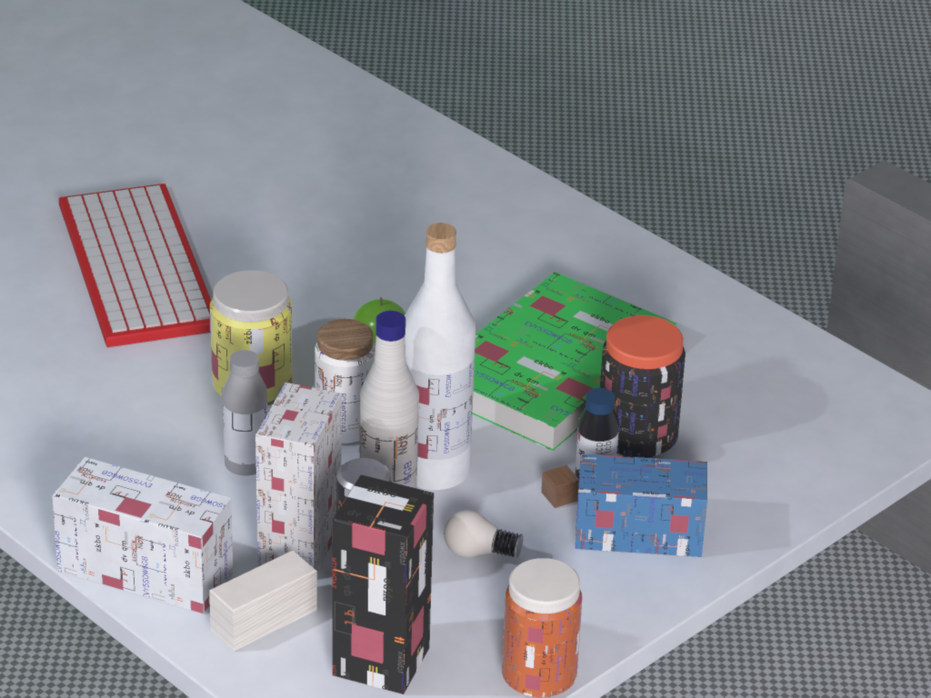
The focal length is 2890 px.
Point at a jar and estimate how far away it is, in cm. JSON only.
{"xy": [345, 367], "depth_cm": 303.5}
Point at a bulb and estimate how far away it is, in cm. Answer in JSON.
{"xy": [479, 536], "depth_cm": 292.5}
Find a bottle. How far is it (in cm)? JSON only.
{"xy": [390, 403], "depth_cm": 291.9}
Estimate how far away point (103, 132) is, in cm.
360.2
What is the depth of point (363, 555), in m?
2.700
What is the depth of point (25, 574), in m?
4.333
